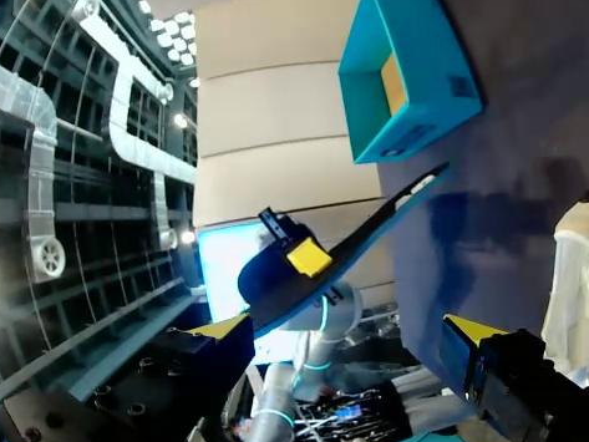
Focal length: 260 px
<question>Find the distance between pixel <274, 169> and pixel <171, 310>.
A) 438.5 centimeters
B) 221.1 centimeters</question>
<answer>A) 438.5 centimeters</answer>
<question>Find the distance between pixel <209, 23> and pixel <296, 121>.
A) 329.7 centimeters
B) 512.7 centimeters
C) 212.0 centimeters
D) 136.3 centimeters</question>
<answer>D) 136.3 centimeters</answer>
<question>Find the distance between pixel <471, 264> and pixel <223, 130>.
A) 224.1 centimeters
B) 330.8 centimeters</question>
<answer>A) 224.1 centimeters</answer>
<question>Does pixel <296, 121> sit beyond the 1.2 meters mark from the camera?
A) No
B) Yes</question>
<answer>B) Yes</answer>
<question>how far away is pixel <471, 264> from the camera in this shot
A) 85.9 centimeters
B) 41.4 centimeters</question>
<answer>B) 41.4 centimeters</answer>
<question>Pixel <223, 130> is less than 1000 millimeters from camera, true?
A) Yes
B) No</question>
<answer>B) No</answer>
